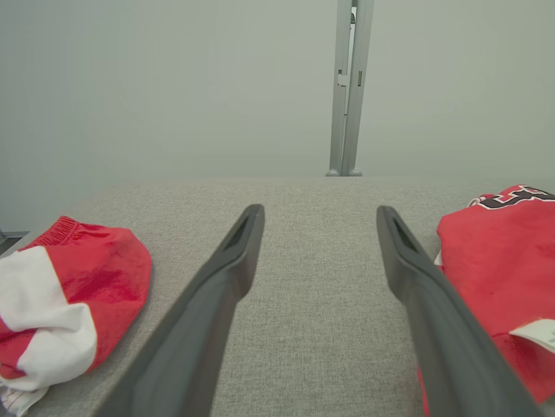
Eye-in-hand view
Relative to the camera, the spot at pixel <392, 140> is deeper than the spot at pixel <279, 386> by 55.3 centimetres.
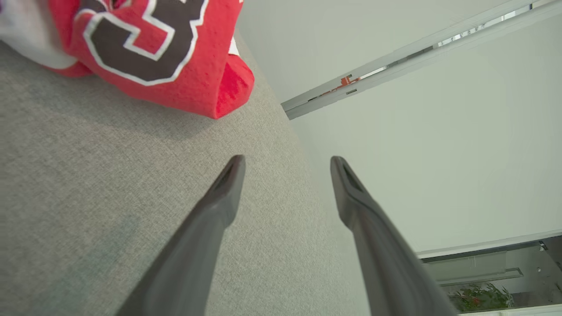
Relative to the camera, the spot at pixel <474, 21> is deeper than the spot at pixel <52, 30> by 44.5 centimetres.
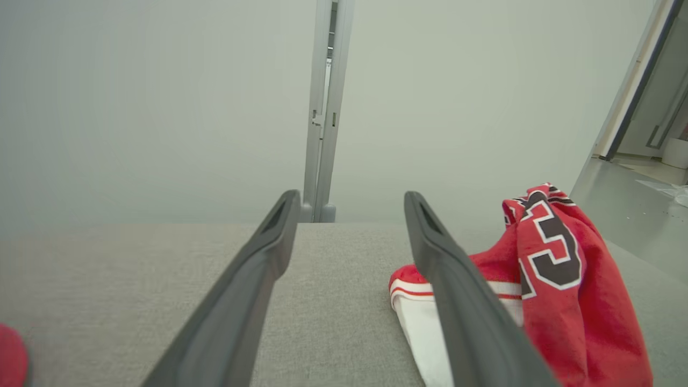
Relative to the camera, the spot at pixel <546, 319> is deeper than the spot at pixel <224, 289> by 11.8 centimetres.
